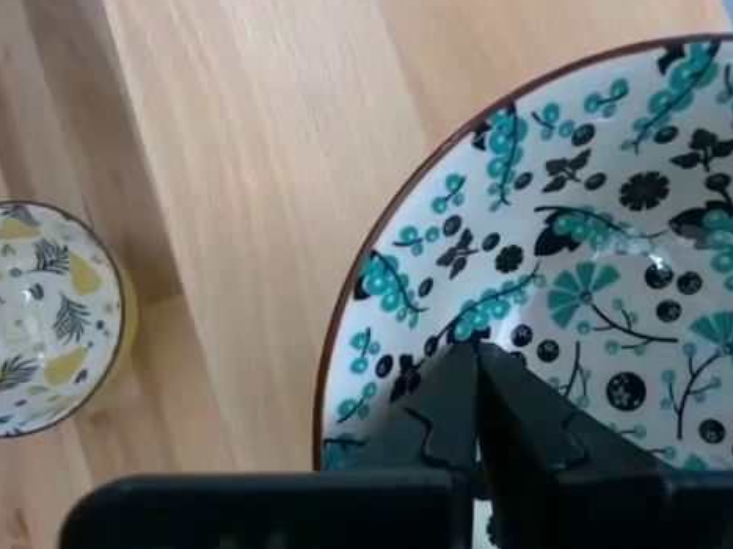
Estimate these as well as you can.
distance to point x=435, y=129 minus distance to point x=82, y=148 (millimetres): -179
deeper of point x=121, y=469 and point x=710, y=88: point x=121, y=469
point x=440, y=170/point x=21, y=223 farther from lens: point x=21, y=223
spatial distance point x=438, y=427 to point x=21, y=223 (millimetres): 306
